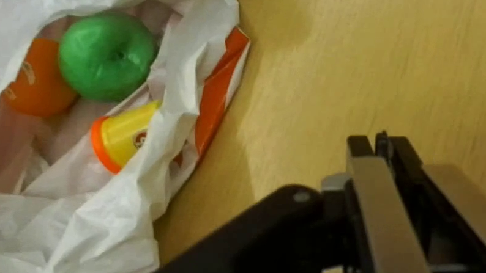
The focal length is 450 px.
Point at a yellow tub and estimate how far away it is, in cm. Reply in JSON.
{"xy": [131, 132], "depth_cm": 34.9}
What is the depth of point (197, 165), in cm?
35.9
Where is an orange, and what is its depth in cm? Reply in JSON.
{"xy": [40, 80], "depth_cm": 41.8}
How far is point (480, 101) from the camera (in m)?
0.273
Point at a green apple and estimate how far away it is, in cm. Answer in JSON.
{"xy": [108, 58], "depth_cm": 37.1}
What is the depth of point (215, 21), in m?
0.371
